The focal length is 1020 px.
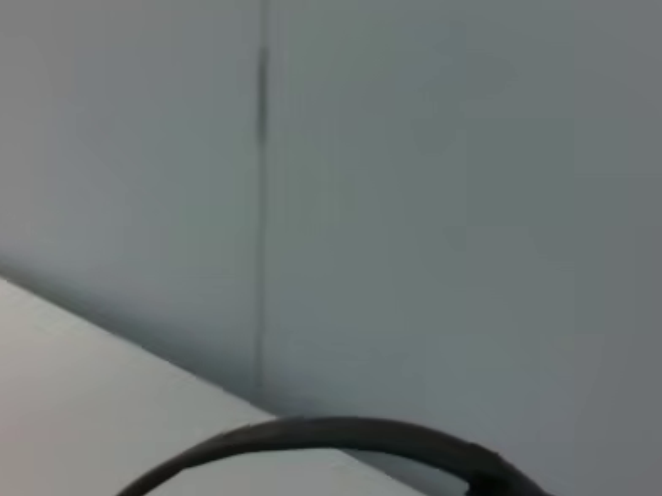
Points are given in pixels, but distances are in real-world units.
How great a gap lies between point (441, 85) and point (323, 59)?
8.0 centimetres

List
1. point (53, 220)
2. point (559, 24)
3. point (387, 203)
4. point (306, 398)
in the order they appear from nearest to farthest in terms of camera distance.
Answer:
point (559, 24), point (387, 203), point (306, 398), point (53, 220)

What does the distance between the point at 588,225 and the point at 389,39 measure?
0.137 m

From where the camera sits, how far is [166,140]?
64.2cm

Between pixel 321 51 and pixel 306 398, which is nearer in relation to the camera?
pixel 321 51

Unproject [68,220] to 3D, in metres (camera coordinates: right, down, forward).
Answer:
(-0.187, -0.020, 0.741)

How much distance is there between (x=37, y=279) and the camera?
0.789 metres

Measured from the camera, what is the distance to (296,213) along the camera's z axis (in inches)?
22.45

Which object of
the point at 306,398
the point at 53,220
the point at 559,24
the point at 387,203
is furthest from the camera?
the point at 53,220

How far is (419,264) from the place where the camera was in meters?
0.513

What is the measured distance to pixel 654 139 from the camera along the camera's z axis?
0.407 m

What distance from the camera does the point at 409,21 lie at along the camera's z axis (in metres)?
0.486

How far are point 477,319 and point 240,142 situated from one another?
0.185 meters

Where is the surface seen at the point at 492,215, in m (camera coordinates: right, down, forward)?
(0.075, -0.015, 0.473)

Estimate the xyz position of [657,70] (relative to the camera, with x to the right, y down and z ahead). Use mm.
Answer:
(130, -71, 400)

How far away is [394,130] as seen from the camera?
0.507 metres

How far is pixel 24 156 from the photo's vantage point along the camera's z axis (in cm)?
76.9

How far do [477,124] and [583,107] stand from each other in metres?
0.057

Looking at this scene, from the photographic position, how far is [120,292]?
0.711m

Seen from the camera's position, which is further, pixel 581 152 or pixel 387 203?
pixel 387 203

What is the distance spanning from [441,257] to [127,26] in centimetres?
27.5

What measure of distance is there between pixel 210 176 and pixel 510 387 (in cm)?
23.3

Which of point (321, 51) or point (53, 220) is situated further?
point (53, 220)
